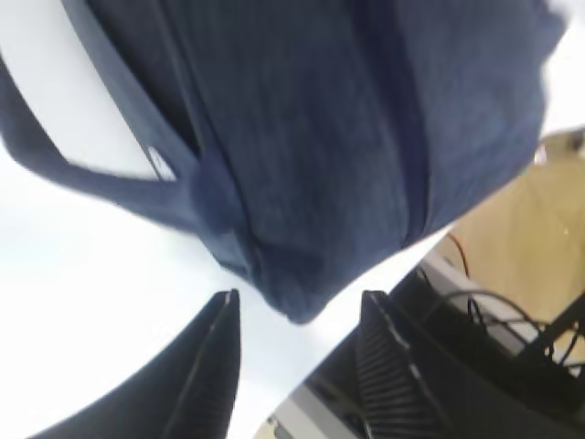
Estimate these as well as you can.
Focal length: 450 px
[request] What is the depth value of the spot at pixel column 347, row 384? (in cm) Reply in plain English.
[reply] Depth: 69.8 cm.
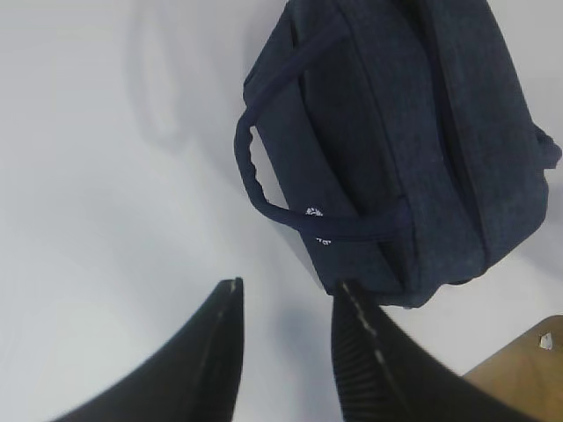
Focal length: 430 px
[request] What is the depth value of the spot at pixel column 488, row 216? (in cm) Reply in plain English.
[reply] Depth: 22.3 cm.
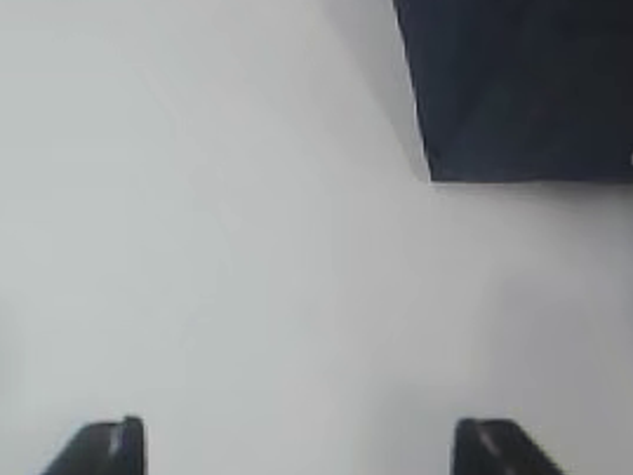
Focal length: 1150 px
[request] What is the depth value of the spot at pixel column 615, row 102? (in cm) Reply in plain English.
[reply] Depth: 37.7 cm.
